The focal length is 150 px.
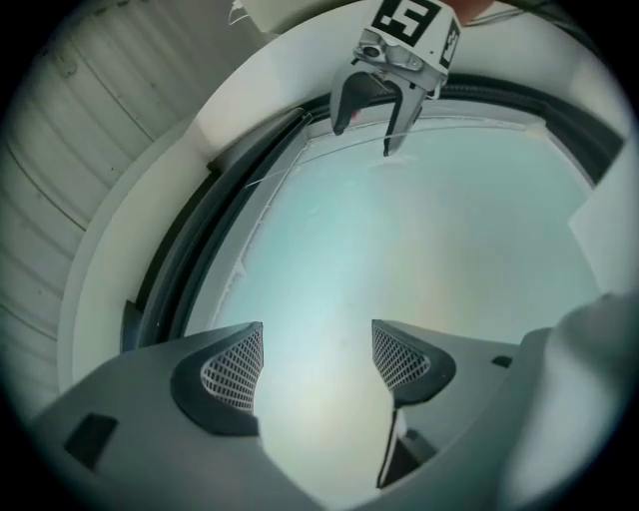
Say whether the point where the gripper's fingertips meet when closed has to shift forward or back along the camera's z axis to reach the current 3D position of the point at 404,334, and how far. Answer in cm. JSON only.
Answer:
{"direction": "back", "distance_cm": 4.1}

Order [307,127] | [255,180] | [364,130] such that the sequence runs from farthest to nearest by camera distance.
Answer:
1. [307,127]
2. [364,130]
3. [255,180]

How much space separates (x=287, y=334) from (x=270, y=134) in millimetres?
408

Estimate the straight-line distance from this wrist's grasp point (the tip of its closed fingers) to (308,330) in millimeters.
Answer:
52

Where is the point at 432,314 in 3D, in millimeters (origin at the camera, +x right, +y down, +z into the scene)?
(99, 54, 108)

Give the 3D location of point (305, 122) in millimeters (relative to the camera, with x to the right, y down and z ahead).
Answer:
(-41, -368, 342)

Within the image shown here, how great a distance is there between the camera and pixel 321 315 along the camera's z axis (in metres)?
0.151

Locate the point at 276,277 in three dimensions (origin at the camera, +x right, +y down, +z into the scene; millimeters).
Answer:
(-60, 34, 202)

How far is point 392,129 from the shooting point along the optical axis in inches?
5.20

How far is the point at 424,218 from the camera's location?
0.154 m

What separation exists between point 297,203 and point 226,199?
0.123 metres

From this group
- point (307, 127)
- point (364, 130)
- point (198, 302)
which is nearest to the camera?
point (198, 302)

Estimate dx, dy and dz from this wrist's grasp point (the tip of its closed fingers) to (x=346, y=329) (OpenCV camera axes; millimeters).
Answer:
(18, 20, 24)

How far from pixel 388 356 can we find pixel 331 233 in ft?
0.507

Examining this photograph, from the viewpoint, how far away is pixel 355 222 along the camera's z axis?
191 mm

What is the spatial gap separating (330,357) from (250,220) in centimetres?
25.9

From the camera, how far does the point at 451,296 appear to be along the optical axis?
10.7 centimetres

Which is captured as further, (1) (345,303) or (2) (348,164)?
(2) (348,164)

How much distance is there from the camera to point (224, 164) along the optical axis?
70.0 cm

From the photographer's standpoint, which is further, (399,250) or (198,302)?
(198,302)

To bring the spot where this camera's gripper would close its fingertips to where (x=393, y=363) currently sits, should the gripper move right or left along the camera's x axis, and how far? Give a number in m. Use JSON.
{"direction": "right", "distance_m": 0.035}

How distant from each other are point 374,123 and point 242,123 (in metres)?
0.566

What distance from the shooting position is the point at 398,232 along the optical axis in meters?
0.158

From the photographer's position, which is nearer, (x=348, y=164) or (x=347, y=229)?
(x=347, y=229)

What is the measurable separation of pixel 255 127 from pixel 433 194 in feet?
2.390

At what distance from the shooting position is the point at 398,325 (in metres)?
0.080

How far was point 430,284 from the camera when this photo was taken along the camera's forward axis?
0.121 m
